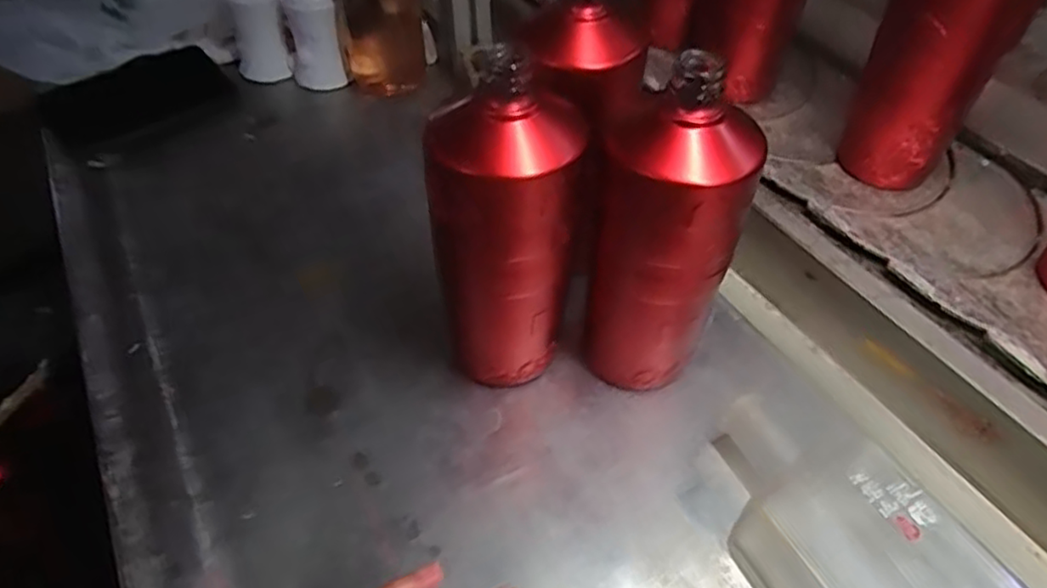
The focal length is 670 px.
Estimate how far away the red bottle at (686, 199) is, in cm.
39.1
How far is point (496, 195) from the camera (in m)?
0.355
